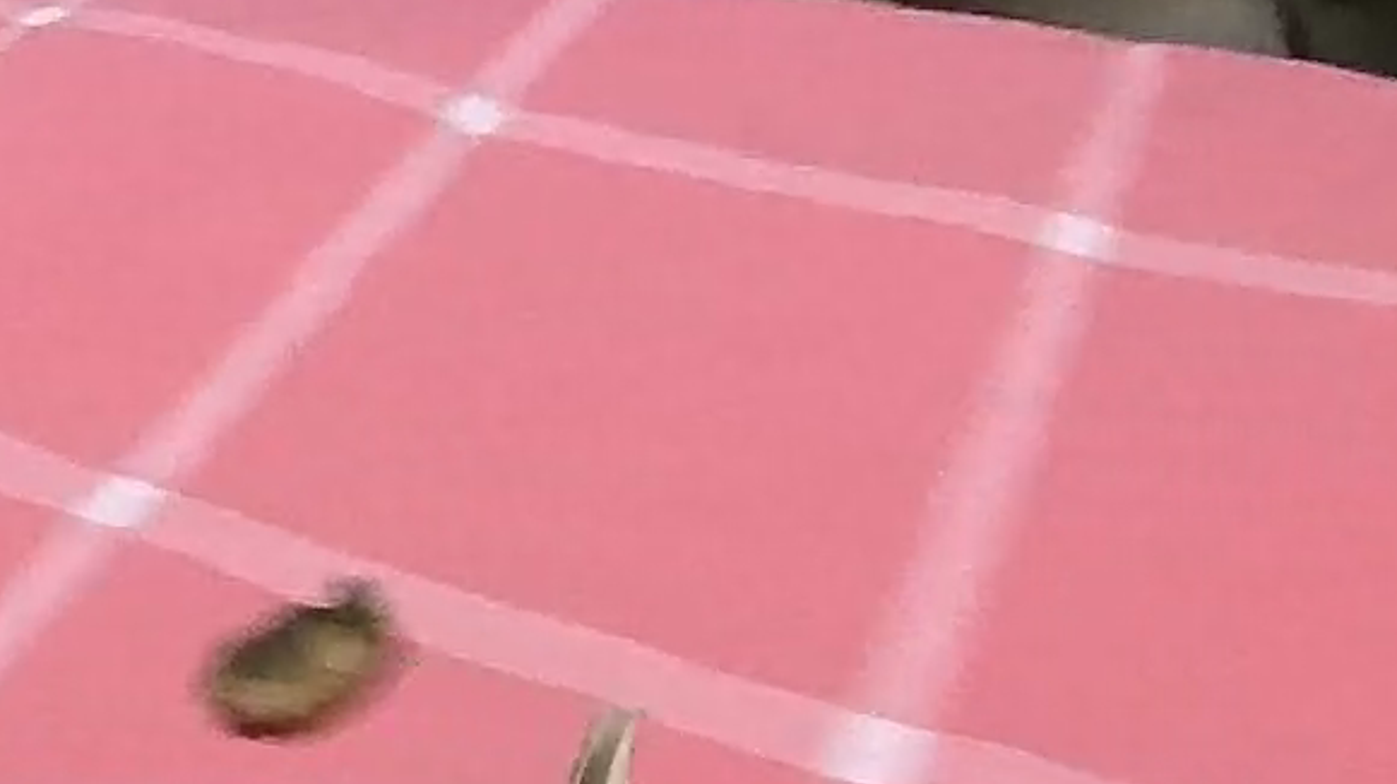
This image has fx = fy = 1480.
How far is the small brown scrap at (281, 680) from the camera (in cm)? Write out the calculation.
Actual size ≈ 2.4 cm
Edge pixels: (213, 715), (397, 622)
Apparent size = √((397 - 213)² + (715 - 622)²) = 206 px
Depth = focal length · actual size / apparent size = 1480 · 2.4 / 206 = 17.2 cm
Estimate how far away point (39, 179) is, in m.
0.251
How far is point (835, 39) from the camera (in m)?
0.261
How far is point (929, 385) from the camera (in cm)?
19.4
